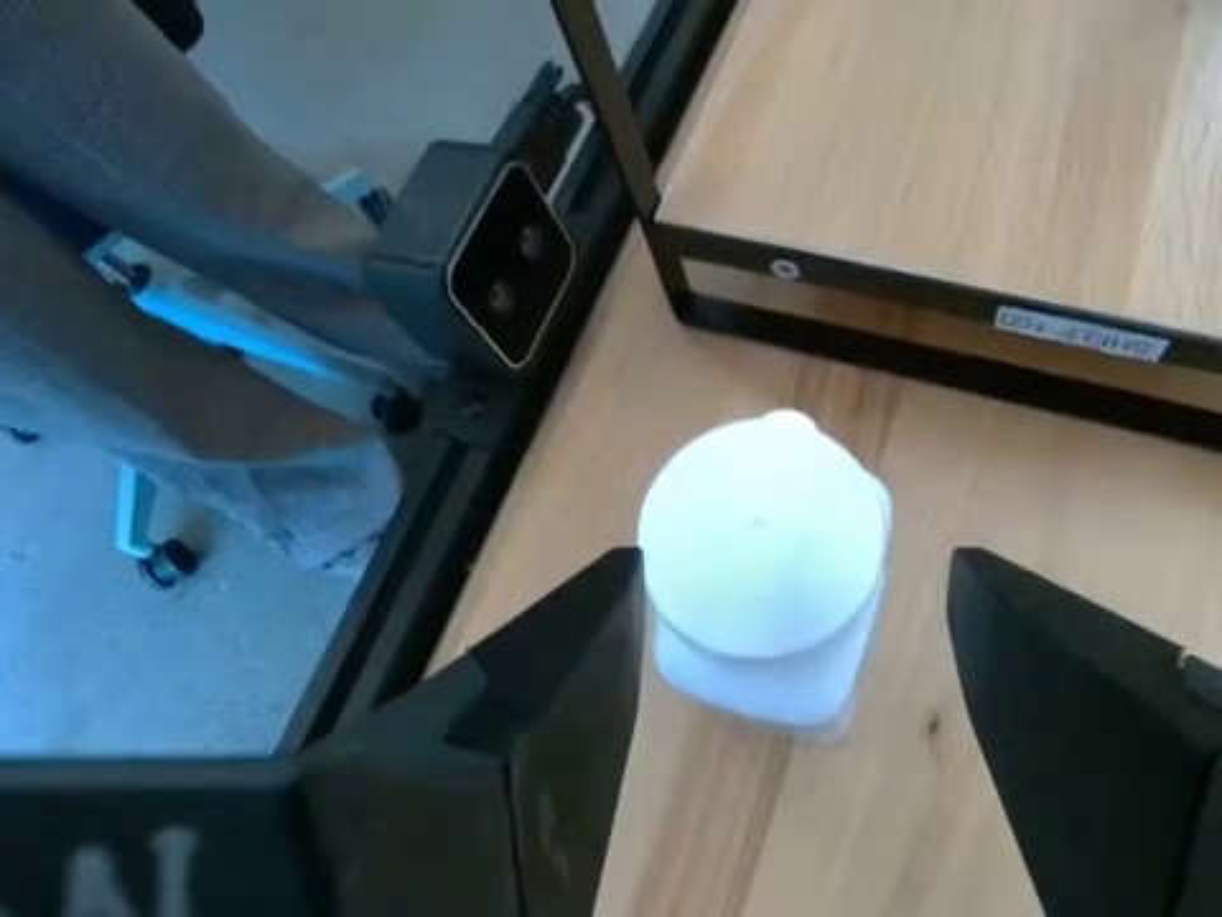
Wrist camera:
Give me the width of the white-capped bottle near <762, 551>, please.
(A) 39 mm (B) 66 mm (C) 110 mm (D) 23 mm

(A) 39 mm

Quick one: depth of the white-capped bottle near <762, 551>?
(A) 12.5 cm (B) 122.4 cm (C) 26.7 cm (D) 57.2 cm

(A) 12.5 cm

